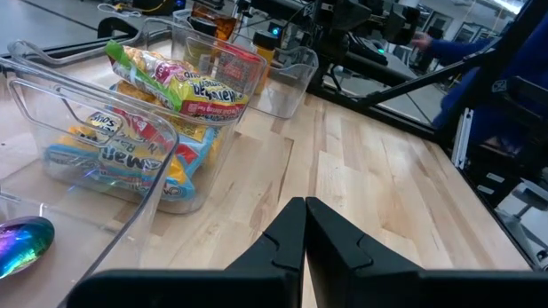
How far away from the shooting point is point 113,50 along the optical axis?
282 mm

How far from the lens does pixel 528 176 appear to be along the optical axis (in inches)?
28.33

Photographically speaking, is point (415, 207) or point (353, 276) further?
point (415, 207)

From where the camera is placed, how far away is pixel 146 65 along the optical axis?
0.896 ft

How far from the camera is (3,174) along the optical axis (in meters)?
0.240

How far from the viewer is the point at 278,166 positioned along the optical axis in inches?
15.31

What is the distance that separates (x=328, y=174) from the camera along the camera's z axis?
1.365ft

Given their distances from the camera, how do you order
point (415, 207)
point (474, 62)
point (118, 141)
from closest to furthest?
point (118, 141), point (415, 207), point (474, 62)

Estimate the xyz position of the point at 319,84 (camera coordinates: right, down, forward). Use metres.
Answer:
(0.113, -0.172, 0.714)

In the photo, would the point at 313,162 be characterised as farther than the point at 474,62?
No

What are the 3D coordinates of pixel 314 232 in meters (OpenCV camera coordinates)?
(0.012, 0.024, 0.085)

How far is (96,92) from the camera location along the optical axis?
198 mm

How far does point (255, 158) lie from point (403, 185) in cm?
25.2

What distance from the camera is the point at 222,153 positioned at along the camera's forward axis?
367 mm

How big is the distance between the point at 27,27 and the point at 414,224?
350.4 centimetres

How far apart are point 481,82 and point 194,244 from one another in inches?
27.95

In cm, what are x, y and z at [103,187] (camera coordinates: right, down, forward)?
(-15.0, 3.0, 25.4)

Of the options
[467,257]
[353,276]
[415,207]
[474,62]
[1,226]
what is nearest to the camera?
[353,276]

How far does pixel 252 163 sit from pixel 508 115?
0.686 metres

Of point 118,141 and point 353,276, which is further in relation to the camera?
point 118,141

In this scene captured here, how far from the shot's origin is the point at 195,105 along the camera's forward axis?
0.269 meters

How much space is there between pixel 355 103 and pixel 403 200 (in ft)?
1.138

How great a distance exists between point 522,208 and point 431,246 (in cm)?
250.6
